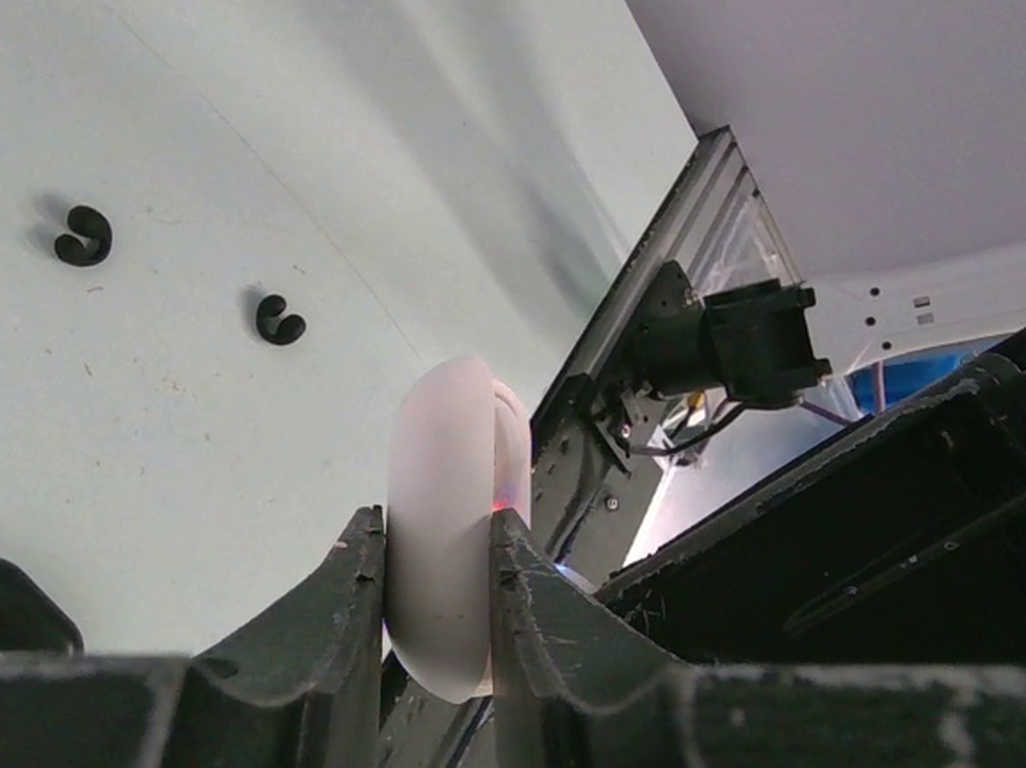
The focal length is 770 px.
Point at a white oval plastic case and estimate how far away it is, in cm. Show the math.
Position in the image: (459, 454)
Edge pixels: (453, 701), (461, 358)
Apparent span = sqrt((461 - 453)^2 + (701 - 358)^2) = 343 px
Physical span ≈ 6.4 cm
Depth = focal length * physical span / apparent span = 770 * 6.4 / 343 = 14.4 cm
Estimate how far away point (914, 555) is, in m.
0.13
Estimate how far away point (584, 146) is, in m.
0.62
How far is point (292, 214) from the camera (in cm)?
42.3
